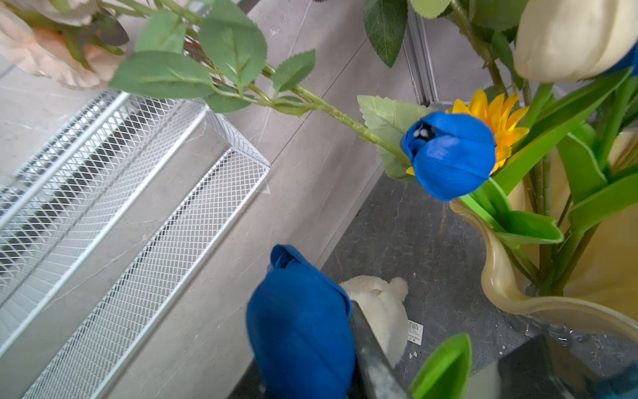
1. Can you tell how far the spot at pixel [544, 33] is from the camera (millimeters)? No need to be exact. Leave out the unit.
84
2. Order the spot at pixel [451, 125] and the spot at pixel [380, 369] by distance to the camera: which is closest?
spot at pixel [380, 369]
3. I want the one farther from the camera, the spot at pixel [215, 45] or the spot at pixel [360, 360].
spot at pixel [215, 45]
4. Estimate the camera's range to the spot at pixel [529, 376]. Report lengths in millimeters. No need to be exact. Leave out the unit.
86
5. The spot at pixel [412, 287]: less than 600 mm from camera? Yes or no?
Yes
